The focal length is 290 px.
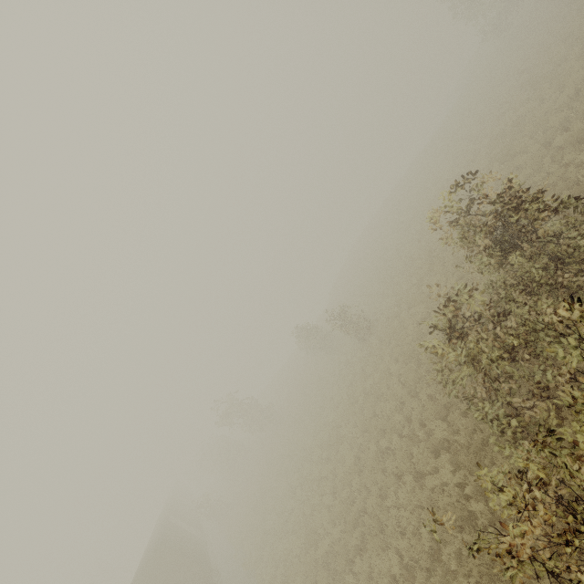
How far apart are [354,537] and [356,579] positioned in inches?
41.6

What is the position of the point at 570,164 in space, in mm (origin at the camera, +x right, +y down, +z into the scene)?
(10241, -4676, 10727)

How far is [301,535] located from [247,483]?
55.9ft

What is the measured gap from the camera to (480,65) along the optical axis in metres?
34.8

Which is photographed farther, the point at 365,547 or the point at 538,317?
the point at 365,547

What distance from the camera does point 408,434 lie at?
10.9m

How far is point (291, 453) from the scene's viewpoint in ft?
66.3

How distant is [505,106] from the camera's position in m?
19.5

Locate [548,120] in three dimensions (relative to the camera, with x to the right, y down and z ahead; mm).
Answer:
(12171, -8107, 13836)

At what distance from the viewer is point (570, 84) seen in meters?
13.0

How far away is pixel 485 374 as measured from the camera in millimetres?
5898

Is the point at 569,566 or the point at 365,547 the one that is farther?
the point at 365,547

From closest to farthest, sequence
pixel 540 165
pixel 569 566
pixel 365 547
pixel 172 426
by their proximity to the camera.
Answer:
pixel 569 566
pixel 365 547
pixel 540 165
pixel 172 426

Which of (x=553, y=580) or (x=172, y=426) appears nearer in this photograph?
(x=553, y=580)

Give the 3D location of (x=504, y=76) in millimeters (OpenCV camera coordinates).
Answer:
(17142, -17437, 23594)

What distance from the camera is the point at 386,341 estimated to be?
1680 cm

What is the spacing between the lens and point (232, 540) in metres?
22.1

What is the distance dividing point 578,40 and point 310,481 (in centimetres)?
2678

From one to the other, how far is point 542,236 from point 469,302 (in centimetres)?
184

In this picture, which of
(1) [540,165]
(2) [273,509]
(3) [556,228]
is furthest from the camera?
(2) [273,509]

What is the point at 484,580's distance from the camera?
604 cm
